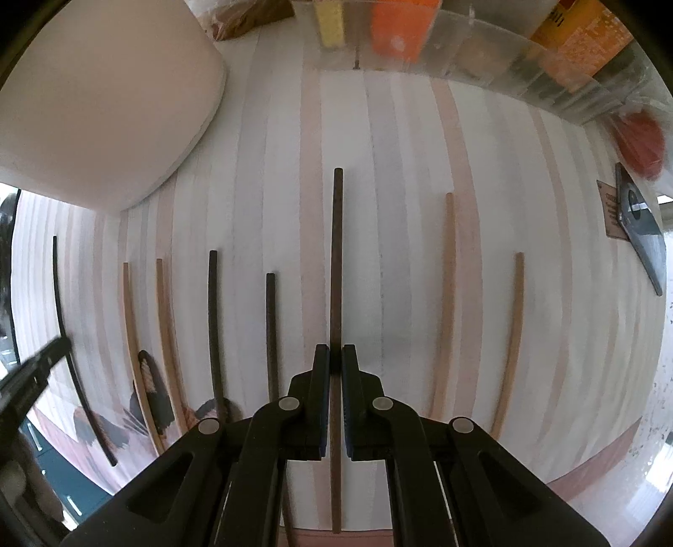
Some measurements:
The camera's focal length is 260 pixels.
So how far is point (238,204) from point (455,130) (cm)? Answer in a sentence.
=> The actual distance between point (238,204) and point (455,130) is close to 13 cm.
How far would I have to move to get from point (451,412) to point (170,191) in a straight line (cm)? Answer in a sentence.
=> The distance of point (451,412) from point (170,191) is about 20 cm.
need distance point (441,412) to point (401,364)
Report lengths in cm. Tell me briefly.
=> Straight-line distance, point (441,412) to point (401,364): 4 cm.
Say the depth of point (170,191). Report lengths in cm. Answer in a sentence.
=> Seen from the camera, point (170,191) lies at a depth of 12 cm.
I want to know how far point (238,204) is from the camera. Report lengths in cm. Answer in a sentence.
=> The range from the camera to point (238,204) is 12 cm.
